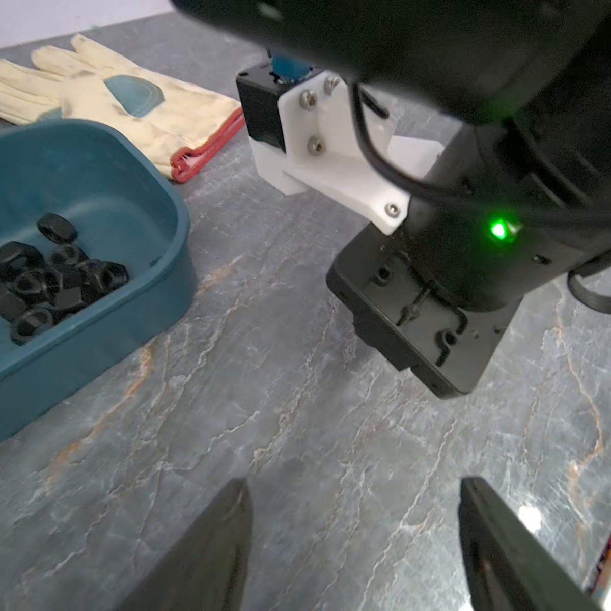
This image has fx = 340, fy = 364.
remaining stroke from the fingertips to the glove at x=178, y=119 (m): 0.323
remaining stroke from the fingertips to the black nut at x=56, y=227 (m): 0.184
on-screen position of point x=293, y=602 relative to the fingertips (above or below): below
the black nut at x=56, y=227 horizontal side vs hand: left
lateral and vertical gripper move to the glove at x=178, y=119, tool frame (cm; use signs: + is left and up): (+17.3, +8.4)
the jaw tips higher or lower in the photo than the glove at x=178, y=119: lower
